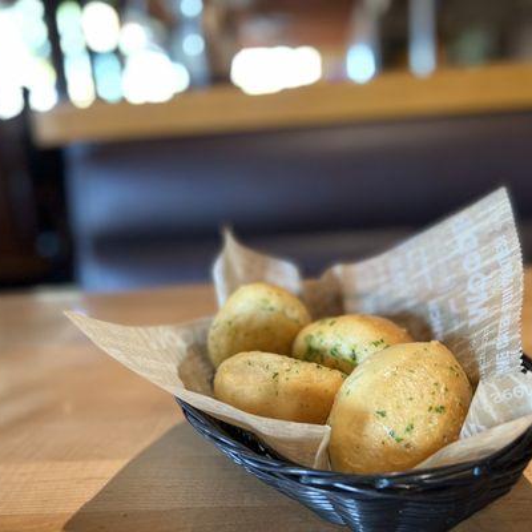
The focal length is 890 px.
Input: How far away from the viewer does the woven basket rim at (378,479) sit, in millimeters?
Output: Estimated at 414 mm.
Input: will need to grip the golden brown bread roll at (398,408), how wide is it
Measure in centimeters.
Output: Approximately 5.9 cm.
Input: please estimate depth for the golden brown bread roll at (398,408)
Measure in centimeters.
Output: 45.8 cm or so.
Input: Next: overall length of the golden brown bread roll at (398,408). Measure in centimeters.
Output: I make the golden brown bread roll at (398,408) about 8.3 cm.
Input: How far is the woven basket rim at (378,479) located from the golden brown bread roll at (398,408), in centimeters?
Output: The distance is about 5.3 cm.
